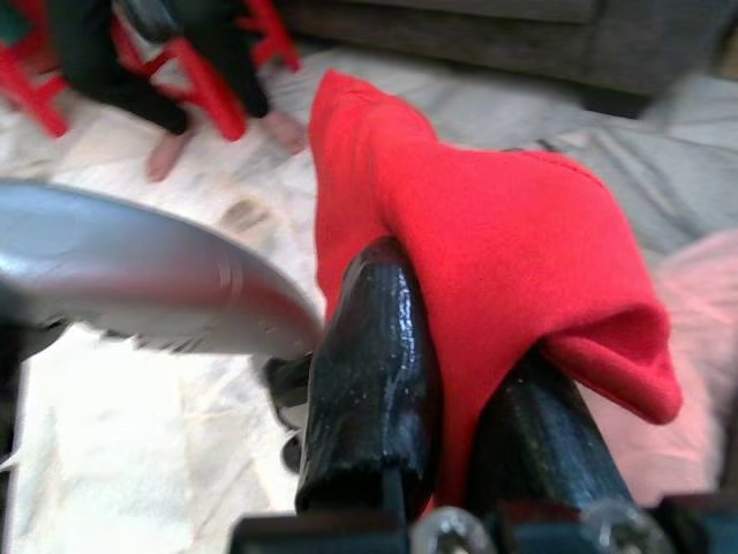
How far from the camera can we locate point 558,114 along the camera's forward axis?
102.8 cm

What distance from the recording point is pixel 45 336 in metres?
0.271

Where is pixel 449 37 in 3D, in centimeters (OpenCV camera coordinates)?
(17.8, -51.1, 102.2)

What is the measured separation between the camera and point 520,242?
58mm

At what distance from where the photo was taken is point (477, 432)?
2.30 inches

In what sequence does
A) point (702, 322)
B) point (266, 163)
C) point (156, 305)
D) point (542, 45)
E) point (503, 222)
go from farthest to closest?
point (266, 163)
point (542, 45)
point (702, 322)
point (156, 305)
point (503, 222)

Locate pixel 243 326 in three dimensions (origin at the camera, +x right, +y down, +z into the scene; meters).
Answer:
(-0.087, 0.038, 0.330)

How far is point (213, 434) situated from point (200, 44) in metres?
0.758

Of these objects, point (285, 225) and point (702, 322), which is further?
point (285, 225)

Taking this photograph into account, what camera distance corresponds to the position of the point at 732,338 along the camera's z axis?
45.4 centimetres

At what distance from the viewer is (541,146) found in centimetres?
99.7

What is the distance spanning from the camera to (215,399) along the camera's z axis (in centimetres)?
85.6

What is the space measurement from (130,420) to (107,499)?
0.133 meters

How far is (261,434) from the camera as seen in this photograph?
2.646 ft

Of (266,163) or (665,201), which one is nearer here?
(665,201)

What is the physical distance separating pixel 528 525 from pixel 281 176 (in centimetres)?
113.2

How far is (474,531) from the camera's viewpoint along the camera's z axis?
5.5 cm

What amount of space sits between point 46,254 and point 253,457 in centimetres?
64.7

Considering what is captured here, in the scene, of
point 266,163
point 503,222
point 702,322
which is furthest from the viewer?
point 266,163

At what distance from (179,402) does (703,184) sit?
1.062 m

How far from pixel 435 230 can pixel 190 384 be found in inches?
35.99

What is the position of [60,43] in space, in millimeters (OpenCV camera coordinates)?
(-618, -459, 944)

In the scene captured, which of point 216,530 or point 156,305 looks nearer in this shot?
point 156,305
